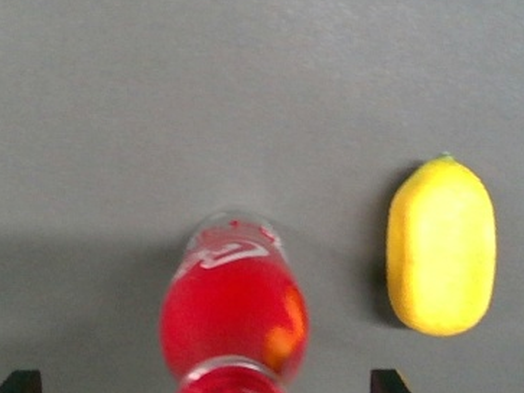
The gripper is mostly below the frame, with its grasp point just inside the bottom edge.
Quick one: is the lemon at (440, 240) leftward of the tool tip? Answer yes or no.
no

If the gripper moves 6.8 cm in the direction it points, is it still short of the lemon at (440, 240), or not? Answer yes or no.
yes

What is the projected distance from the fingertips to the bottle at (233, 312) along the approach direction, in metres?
About 0.014 m.

